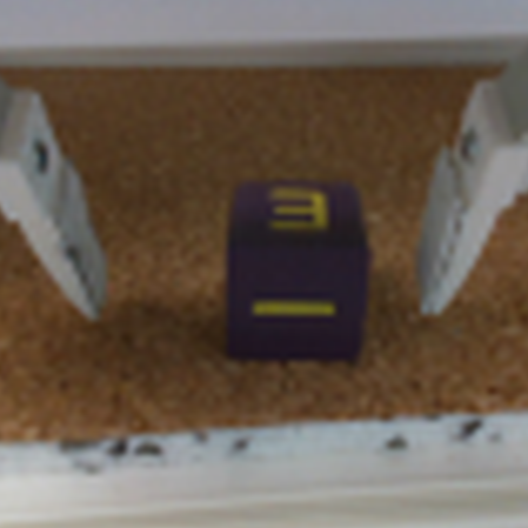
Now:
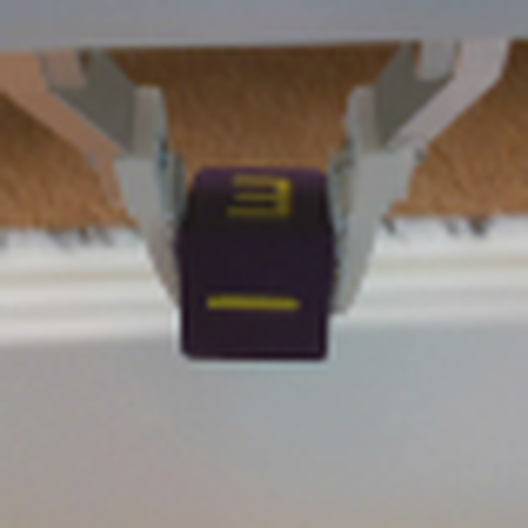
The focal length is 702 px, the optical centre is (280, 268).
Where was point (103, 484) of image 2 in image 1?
out of view
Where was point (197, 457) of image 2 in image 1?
out of view
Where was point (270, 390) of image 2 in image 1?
out of view
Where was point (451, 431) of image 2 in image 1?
out of view
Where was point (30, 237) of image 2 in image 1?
[30, 450]
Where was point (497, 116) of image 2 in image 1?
out of view
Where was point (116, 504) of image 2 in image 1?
out of view
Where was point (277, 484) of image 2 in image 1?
out of view
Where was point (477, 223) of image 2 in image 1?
out of view
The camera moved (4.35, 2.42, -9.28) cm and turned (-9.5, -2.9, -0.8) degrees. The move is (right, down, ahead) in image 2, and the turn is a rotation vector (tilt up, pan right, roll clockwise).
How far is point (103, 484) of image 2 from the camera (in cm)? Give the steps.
Match in image 1: out of view, so can't triangulate
Estimated depth ≈ 23.3 cm
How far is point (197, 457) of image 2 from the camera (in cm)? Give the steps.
Match in image 1: out of view, so can't triangulate
Estimated depth ≈ 23.7 cm
